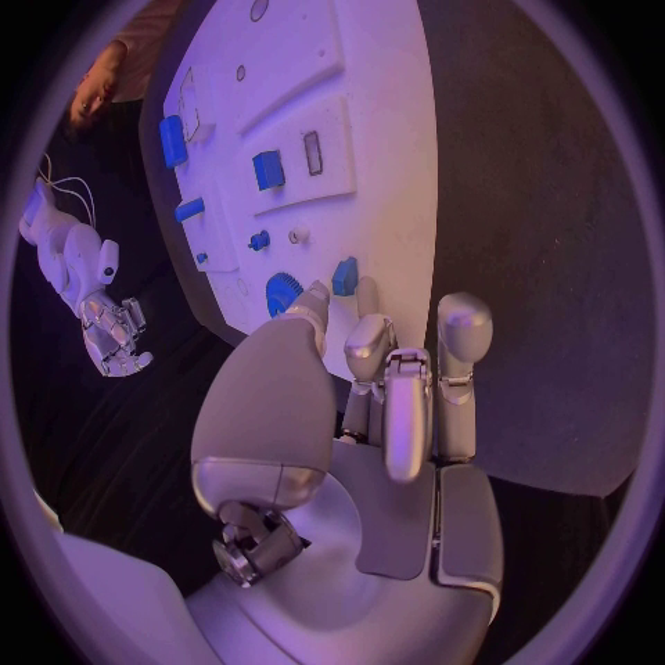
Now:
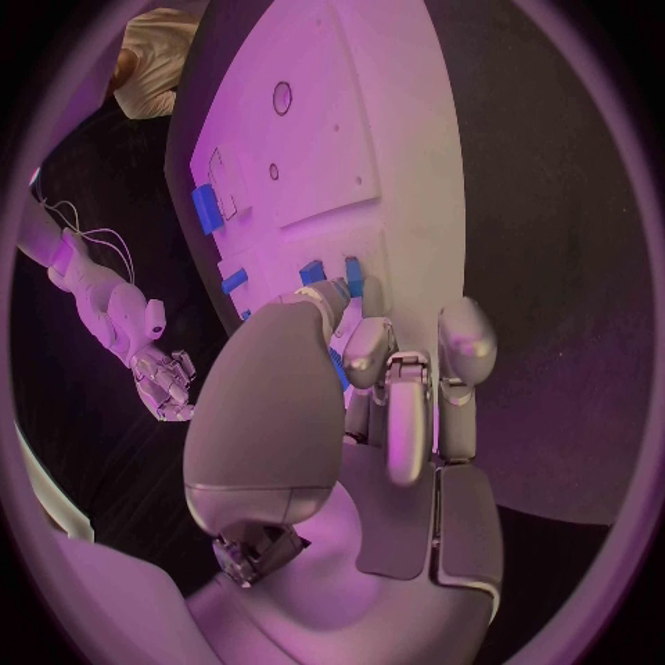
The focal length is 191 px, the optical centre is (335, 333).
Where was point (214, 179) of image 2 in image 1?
[183, 104]
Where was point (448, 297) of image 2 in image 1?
[420, 162]
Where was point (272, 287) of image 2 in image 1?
[228, 215]
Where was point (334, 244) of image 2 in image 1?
[293, 126]
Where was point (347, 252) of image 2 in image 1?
[305, 131]
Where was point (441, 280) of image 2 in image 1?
[410, 143]
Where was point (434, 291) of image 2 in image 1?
[403, 158]
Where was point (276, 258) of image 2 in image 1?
[234, 175]
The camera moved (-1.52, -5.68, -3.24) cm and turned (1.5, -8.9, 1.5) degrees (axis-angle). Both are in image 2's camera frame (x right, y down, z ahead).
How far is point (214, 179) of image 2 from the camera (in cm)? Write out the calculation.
In image 1: (183, 104)
Lens distortion: too large to triangulate
Depth by eye ≈ 18.4 cm
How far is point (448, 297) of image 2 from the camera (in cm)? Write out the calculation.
In image 1: (420, 162)
Lens distortion: too large to triangulate
Depth by eye ≈ 11.0 cm
